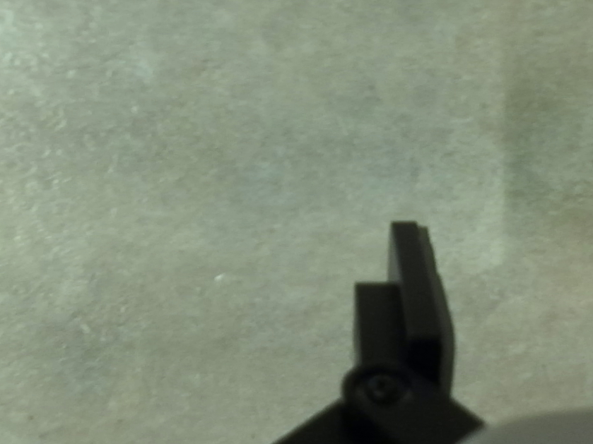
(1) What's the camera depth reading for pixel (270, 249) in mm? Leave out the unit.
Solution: 217
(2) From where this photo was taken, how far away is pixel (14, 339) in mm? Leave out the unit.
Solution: 232
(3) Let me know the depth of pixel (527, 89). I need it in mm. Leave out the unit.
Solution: 194
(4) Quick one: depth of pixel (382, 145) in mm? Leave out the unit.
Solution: 202
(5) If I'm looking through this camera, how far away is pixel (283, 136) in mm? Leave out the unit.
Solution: 201
